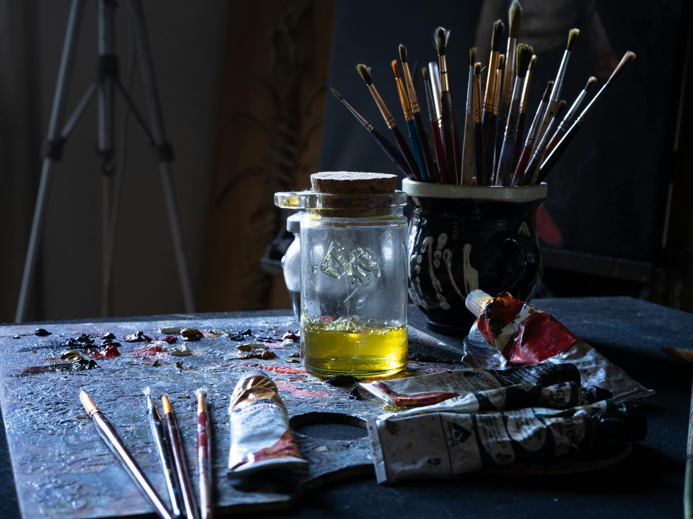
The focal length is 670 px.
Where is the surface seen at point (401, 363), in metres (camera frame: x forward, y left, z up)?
(0.63, -0.05, -0.10)

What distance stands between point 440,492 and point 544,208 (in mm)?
1109

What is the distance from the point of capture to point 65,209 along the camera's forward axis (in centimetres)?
199

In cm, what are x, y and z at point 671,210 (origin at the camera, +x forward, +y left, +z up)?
(131, -63, 10)

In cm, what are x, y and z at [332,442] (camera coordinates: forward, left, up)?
(46, 1, -12)

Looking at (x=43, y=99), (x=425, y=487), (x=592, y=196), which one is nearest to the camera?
(x=425, y=487)

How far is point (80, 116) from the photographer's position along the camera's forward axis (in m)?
1.83

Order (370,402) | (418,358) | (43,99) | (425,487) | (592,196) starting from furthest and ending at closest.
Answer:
(43,99)
(592,196)
(418,358)
(370,402)
(425,487)

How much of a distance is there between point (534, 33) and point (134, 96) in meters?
1.26

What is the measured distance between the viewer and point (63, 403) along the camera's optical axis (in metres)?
0.52

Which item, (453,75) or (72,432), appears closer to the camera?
(72,432)

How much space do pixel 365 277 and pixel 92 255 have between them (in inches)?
64.8

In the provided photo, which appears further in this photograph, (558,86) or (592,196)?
(592,196)

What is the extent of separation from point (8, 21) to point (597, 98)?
1586 millimetres

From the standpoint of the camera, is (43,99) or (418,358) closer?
(418,358)

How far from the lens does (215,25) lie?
7.20ft

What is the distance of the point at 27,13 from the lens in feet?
5.90

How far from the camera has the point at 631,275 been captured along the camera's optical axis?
130 cm

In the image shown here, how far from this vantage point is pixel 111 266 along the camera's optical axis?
1810 millimetres

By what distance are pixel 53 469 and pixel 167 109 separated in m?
1.89

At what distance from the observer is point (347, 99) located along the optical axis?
1.73 m

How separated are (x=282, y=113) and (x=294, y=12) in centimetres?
29

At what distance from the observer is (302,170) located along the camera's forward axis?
205cm
